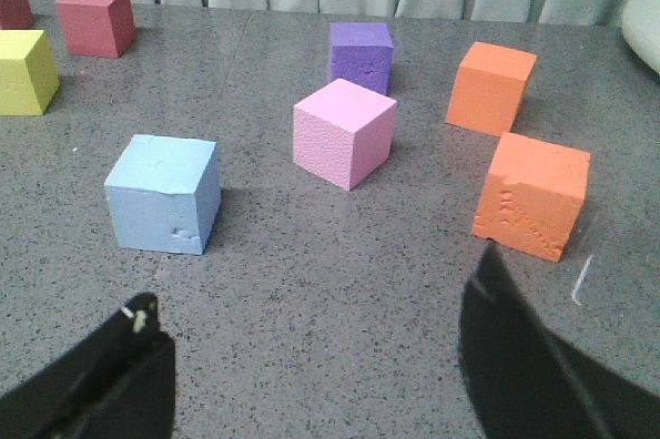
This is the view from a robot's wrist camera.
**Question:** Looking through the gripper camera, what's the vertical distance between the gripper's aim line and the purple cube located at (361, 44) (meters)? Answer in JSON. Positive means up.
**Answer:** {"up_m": 0.007}

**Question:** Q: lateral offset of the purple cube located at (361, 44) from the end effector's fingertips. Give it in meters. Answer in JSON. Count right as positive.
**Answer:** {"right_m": 0.051}

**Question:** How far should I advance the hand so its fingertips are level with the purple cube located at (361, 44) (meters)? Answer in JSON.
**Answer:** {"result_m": 0.446}

